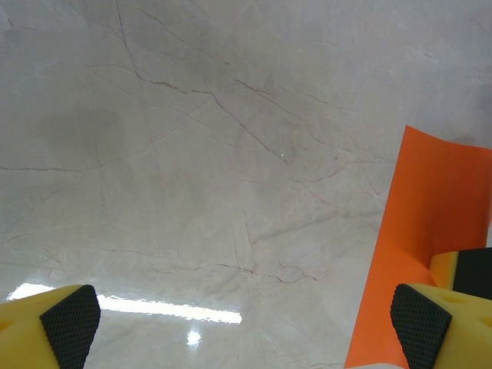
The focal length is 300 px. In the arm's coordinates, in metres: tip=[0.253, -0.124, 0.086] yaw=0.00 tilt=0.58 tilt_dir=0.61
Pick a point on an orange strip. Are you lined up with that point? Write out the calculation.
Orange strip: pixel (440, 199)
Going straight down, the gripper lands at: (177, 238)
Gap right in the picture ≈ 0.223 m
Gap up in the picture ≈ 0.000 m
Picture right, in the arm's axes = (cos(yaw), sin(yaw)) = (cos(0.00), sin(0.00)) = (1.000, 0.000)
Picture up, in the arm's axes = (-sin(yaw), cos(yaw)) = (0.000, 1.000)
Move = gap right × picture right + gap up × picture up = 0.223 × (1.000, 0.000) + 0.000 × (0.000, 1.000) = (0.223, 0.000) m
New position = tip + move = (0.253, -0.124) + (0.223, 0.000) = (0.476, -0.124) m
Distance to move = √(0.223² + 0.000²) = 0.223 m
Lined up (within 0.02 m)? 0.223 ≥ 0.02, so no
